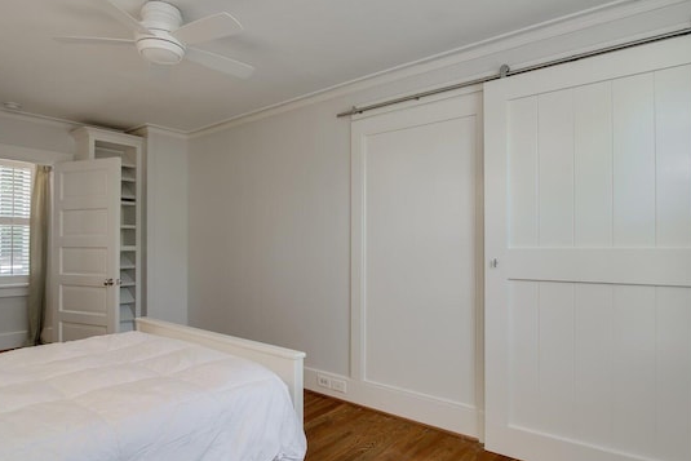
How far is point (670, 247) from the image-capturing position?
202cm

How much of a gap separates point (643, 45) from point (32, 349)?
133 inches

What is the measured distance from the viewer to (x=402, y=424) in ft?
9.15

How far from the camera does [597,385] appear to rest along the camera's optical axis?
217cm

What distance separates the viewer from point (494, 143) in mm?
2489

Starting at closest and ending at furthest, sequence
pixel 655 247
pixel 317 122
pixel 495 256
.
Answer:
pixel 655 247
pixel 495 256
pixel 317 122

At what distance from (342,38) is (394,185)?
101cm

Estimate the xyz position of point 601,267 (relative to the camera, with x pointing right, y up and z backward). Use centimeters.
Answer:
(131, -19, -218)

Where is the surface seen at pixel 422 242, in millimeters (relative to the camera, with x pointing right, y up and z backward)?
(523, -81, -2846)

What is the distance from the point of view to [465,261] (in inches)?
105

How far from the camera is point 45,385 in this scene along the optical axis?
1524mm

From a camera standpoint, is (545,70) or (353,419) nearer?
(545,70)

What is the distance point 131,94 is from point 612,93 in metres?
3.38

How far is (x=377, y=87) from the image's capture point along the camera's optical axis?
10.2 feet

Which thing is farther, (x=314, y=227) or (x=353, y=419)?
(x=314, y=227)

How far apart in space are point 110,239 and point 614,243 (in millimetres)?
3779

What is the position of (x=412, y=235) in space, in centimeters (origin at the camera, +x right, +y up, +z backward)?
(46, -4, -289)

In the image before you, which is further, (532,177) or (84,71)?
(84,71)

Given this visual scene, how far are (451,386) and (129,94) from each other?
3.32m

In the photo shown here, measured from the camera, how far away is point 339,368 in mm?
3250

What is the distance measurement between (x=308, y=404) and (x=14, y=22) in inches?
119

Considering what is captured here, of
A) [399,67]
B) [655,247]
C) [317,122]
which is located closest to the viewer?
[655,247]

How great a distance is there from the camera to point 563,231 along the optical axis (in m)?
2.30
